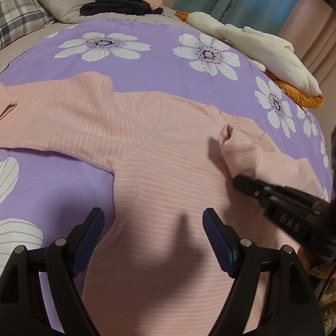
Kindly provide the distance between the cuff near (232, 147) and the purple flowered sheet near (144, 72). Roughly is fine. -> approx. 22 cm
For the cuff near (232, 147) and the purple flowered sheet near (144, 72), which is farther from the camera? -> the purple flowered sheet
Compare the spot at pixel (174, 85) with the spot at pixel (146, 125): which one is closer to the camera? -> the spot at pixel (146, 125)
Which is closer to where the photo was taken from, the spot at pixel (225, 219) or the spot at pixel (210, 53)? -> the spot at pixel (225, 219)
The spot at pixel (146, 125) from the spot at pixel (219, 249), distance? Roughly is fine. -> approx. 16 cm
